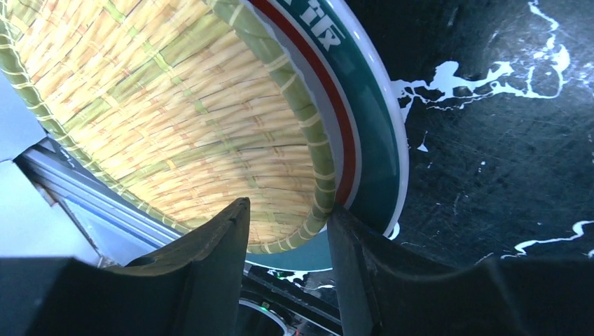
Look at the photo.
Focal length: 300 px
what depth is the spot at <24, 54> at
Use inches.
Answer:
5.3 in
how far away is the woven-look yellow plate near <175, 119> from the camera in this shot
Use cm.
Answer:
14.0 cm
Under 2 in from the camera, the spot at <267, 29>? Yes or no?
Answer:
no
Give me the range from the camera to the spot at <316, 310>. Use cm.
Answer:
29.2 cm
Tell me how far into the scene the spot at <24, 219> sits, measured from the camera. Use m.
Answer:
0.380 m
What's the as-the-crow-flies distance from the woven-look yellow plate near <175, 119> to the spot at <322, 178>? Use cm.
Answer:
7.5 cm
